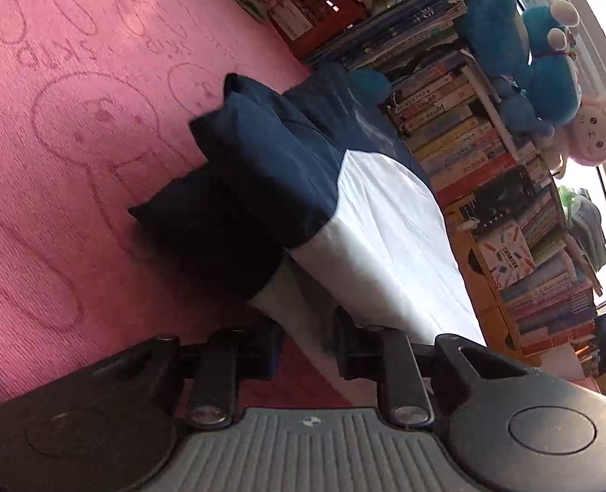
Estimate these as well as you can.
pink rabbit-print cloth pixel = x=59, y=141
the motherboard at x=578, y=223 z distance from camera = Not in view
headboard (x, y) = Headboard not found
